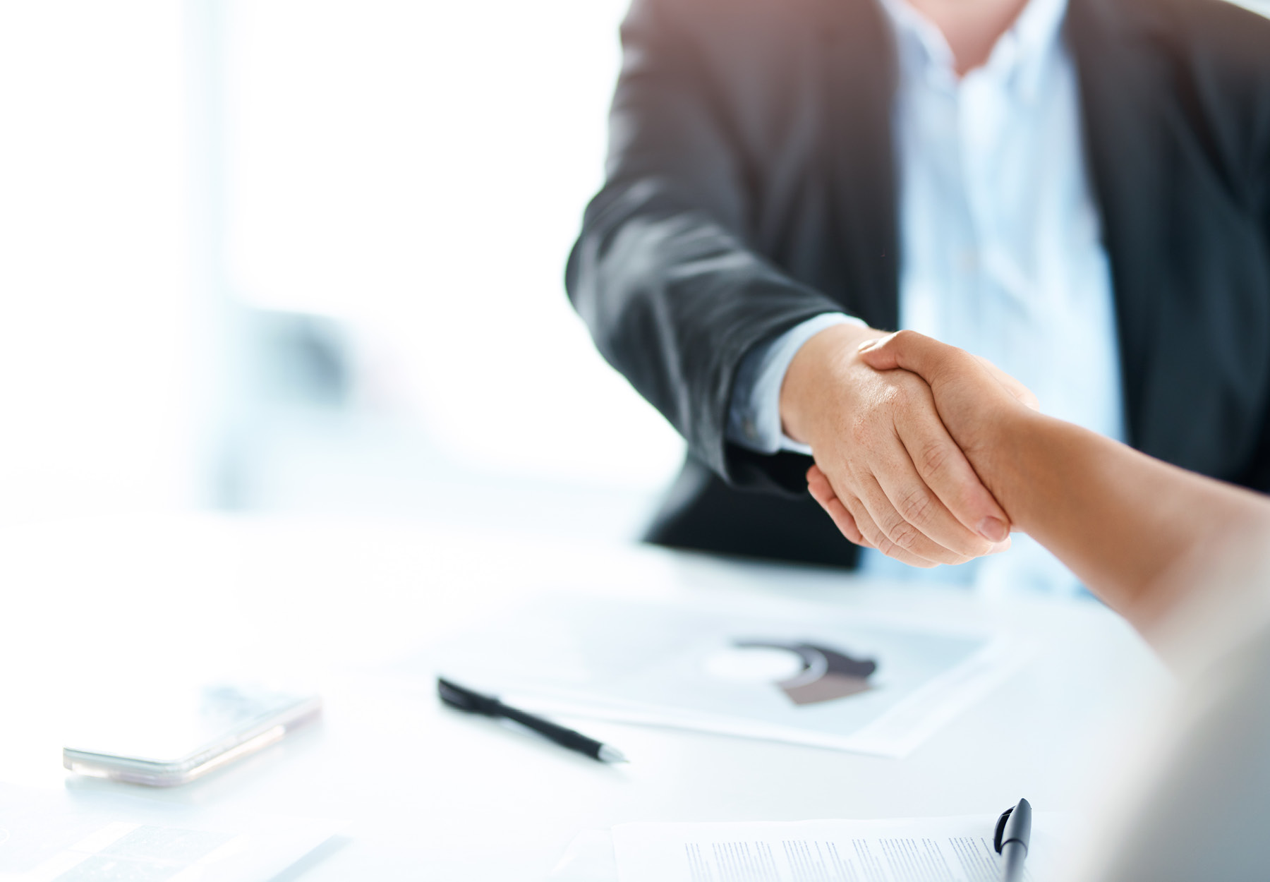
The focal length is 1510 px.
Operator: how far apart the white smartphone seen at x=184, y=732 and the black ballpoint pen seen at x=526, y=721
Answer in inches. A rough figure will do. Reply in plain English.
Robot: Between the white smartphone seen at x=184, y=732 and the black ballpoint pen seen at x=526, y=721, the distance is 7 inches.
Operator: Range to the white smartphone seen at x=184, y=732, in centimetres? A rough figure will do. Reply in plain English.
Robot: The camera is separated from the white smartphone seen at x=184, y=732 by 73 centimetres.
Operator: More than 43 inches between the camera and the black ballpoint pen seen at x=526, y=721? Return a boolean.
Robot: false
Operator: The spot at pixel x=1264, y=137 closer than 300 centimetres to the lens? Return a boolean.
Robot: true
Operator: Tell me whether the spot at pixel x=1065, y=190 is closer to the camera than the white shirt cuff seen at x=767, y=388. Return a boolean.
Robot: false
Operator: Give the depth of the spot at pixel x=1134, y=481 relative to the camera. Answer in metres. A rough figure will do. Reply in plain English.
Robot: The spot at pixel x=1134, y=481 lies at roughly 0.59 metres from the camera.
